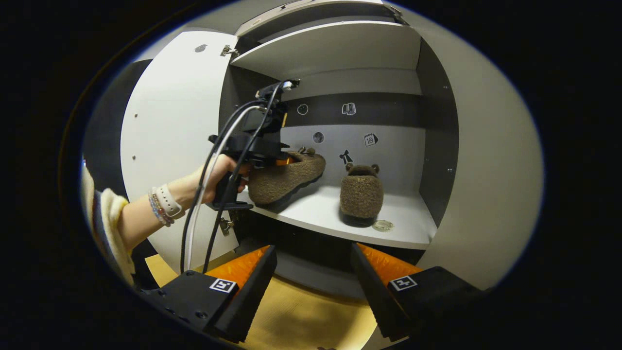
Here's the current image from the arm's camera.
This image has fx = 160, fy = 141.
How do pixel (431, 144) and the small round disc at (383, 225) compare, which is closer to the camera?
small round disc at (383, 225)

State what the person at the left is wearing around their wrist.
a white watch and bracelets

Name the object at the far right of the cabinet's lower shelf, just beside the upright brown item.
a small clear, roundish item

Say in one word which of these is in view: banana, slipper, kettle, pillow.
slipper

